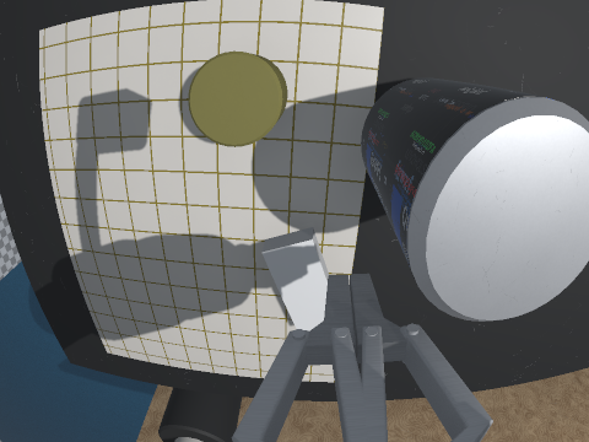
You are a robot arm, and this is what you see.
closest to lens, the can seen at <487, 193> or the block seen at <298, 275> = the can
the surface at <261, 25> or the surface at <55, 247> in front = the surface at <261, 25>
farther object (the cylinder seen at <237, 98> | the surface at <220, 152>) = the surface at <220, 152>
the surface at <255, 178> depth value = 191 mm
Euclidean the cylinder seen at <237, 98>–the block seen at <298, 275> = 109 mm
